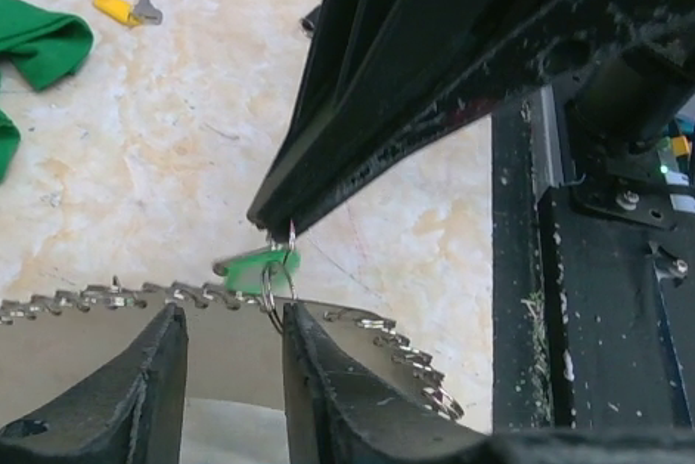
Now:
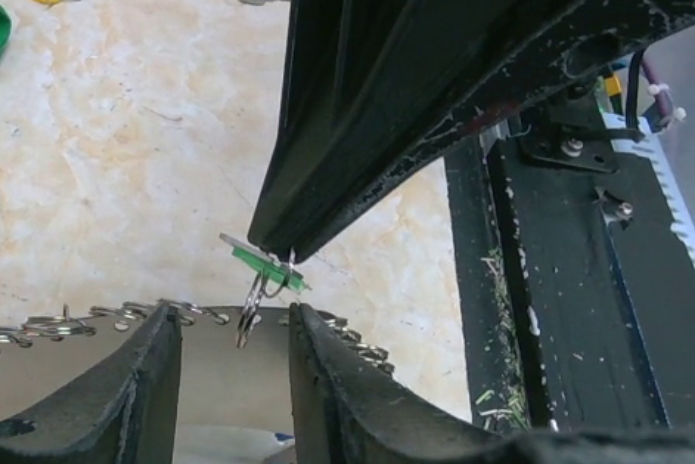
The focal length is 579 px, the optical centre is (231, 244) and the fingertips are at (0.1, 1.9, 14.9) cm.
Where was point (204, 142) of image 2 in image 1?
[256, 161]
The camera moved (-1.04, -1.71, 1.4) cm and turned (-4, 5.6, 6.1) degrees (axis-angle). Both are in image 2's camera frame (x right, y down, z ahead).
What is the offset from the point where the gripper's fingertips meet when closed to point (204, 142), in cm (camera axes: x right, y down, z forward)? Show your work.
In image 1: (256, 161)
Lens distortion: small
With the camera's turn undone = (256, 161) rotated by (4, -5.6, -6.1) degrees = (188, 120)
Parallax in y = 120 - 142 = -22 px
Pixels from centre = 120 - 244 = -124 px
Depth = (focal length * move down - pixels from centre * move ahead) / parallax = (579 * (-1.71) - (-124) * 1.4) / (-22) = (-990.09 - (-173.6)) / (-22) = -816.49 / (-22) = 37.1 cm
Right of the camera = (x - centre x) * depth / focal length = (204 - 231) * 37.1 / 579 = -1.7 cm
Down from the camera = (y - centre y) * depth / focal length = (142 - 244) * 37.1 / 579 = -6.5 cm
From the fingertips = (right, down, depth) - fingertips = (-1.7, -6.5, 37.1) - (0.1, 1.9, 14.9) = (-1.8, -8.4, 22.2) cm
If I closed now, would that point be between the fingertips? no
